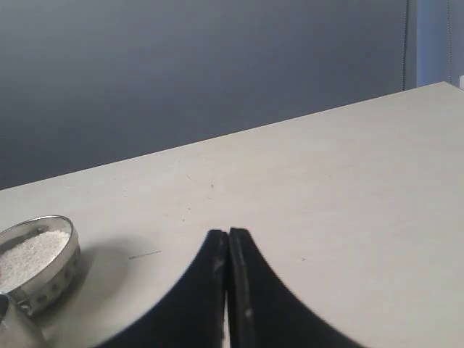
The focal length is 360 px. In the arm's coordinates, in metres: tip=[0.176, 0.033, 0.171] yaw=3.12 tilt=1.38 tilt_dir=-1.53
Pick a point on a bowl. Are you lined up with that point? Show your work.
Bowl: at (51, 278)
Spot straight below the gripper: below the picture
Offset right in the picture ≈ -0.236 m
Offset up in the picture ≈ 0.169 m
Picture right, in the arm's axes = (cos(yaw), sin(yaw)) = (cos(3.12), sin(3.12)) = (-1.000, 0.022)
Picture up, in the arm's axes = (-sin(yaw), cos(yaw)) = (-0.022, -1.000)
Move = offset right × picture right + offset up × picture up = -0.236 × (-1.000, 0.022) + 0.169 × (-0.022, -1.000) = (0.232, -0.174) m
Goal = tip + move = (0.176, 0.033) + (0.232, -0.174) = (0.408, -0.141) m
Length of the move = √(0.232² + (-0.174)²) = 0.290 m
Lined up (within 0.02 m)? 0.290 ≥ 0.02, so no
